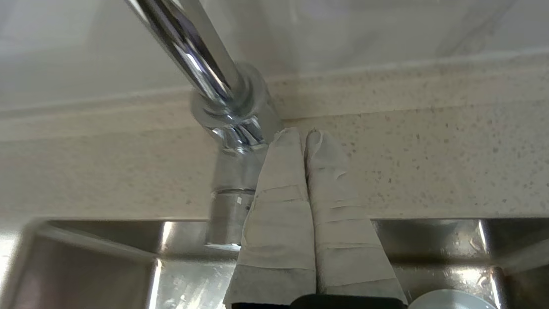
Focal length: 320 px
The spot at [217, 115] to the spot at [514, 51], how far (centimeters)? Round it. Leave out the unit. 22
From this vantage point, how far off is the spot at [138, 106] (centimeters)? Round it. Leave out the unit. 33
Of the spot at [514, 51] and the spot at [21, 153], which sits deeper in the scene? spot at [21, 153]
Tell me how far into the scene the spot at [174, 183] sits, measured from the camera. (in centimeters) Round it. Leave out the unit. 32
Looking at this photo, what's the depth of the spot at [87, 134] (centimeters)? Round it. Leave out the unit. 37
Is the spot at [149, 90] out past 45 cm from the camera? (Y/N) N
